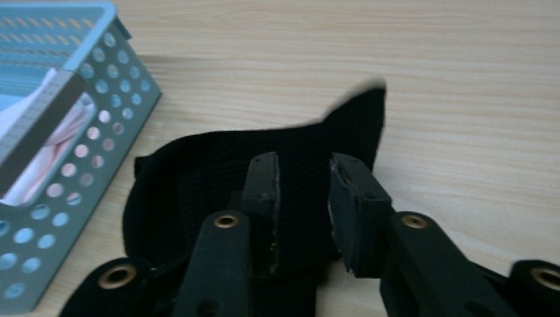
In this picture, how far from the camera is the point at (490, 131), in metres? Estimated at 0.191 m.
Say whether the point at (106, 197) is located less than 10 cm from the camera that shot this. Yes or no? no
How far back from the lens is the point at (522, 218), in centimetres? Maybe 16.2 cm.
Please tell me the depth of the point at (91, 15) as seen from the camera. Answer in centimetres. The point at (91, 15) sits about 21.1 cm away.
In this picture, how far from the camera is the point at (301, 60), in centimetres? It's 25.7 cm away.
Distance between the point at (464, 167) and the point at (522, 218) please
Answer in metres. Around 0.041 m.
